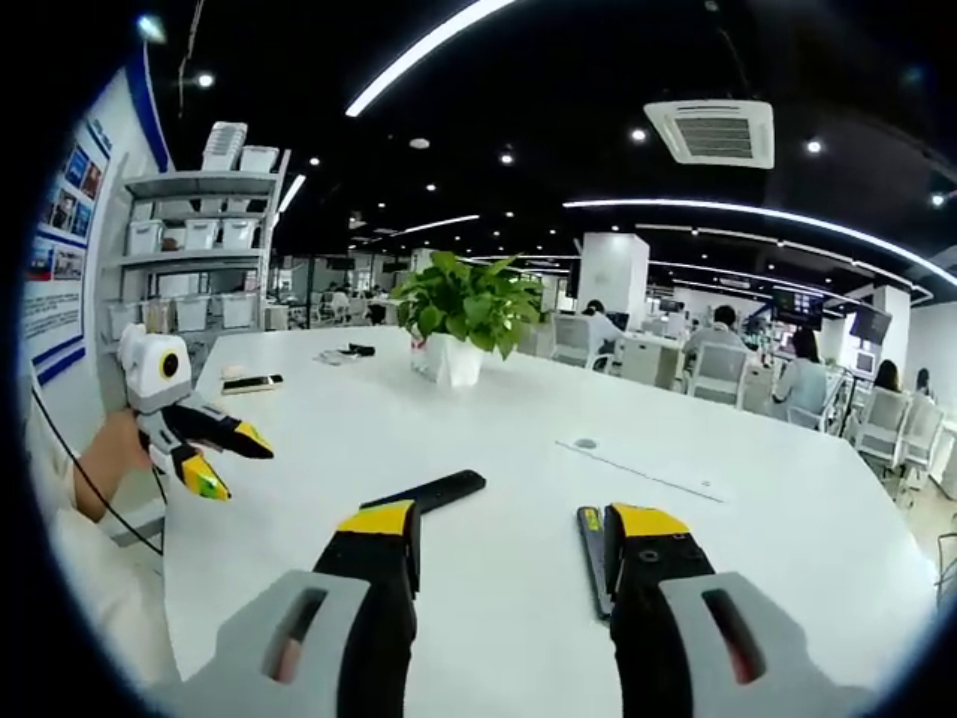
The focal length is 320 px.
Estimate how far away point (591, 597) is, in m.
0.20
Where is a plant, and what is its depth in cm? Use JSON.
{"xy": [480, 302], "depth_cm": 65.1}
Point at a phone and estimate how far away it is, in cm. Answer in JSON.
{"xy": [247, 385], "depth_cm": 54.1}
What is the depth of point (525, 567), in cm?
23.8
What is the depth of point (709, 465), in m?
0.44
